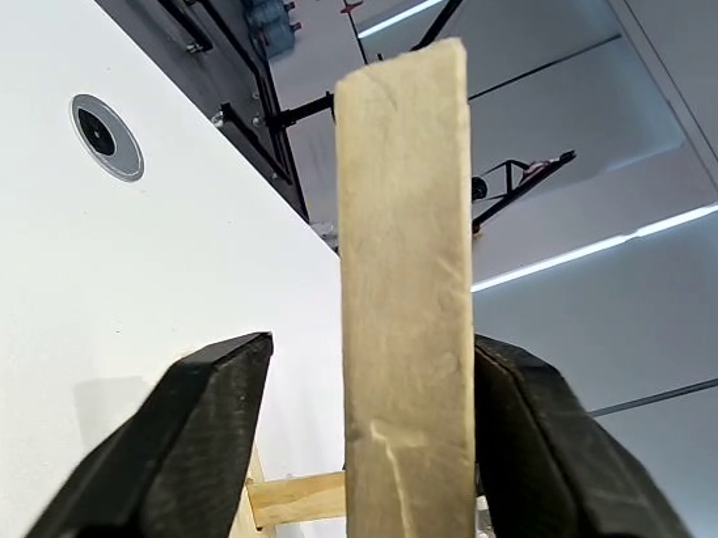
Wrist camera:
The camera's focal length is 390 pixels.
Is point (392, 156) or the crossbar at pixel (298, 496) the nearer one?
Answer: point (392, 156)
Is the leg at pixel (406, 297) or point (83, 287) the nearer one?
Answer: leg at pixel (406, 297)
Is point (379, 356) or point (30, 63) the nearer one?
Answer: point (379, 356)
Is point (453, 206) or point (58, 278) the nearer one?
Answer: point (453, 206)
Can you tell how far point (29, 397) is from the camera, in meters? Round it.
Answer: 0.17
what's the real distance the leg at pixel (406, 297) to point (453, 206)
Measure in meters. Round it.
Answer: 0.02
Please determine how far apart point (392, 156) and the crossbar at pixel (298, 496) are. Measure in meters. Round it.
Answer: 0.25
